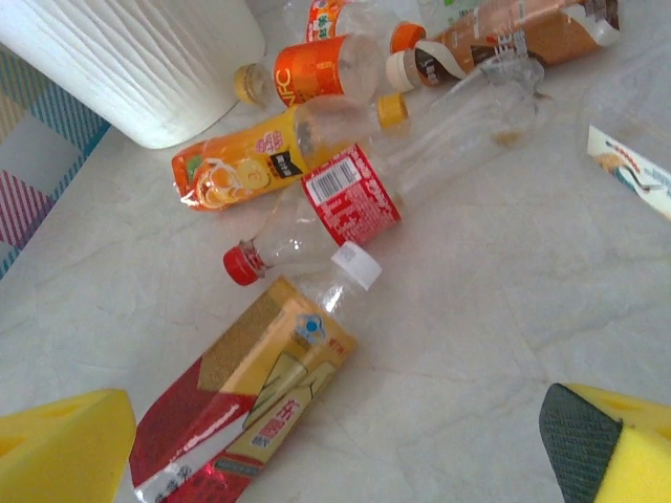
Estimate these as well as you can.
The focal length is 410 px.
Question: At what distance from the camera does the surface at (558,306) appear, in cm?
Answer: 23.0 cm

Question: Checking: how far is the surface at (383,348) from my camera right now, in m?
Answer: 0.263 m

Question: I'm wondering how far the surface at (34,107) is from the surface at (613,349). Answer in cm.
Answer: 72.9 cm

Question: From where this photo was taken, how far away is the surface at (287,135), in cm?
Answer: 31.3 cm

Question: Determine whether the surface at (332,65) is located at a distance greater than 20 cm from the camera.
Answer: yes

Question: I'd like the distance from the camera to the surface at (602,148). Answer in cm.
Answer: 22.8 cm

